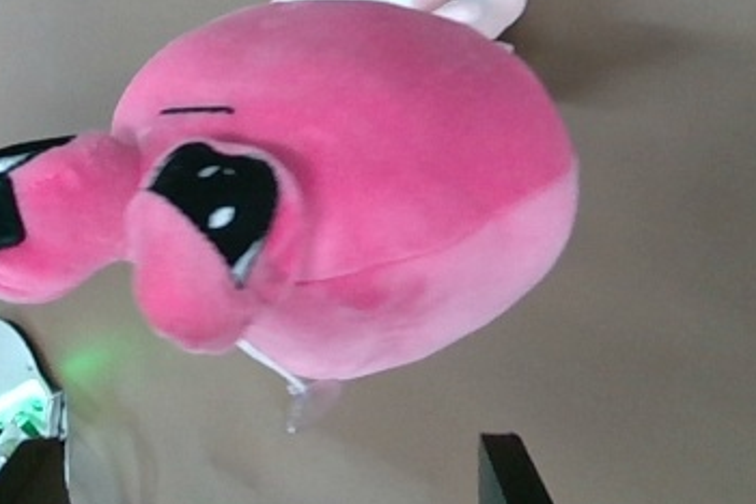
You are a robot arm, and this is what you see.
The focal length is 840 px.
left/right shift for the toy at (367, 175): right 0.02 m
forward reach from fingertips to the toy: 0.08 m
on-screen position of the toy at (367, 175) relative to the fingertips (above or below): above
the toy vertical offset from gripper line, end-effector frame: up 0.05 m
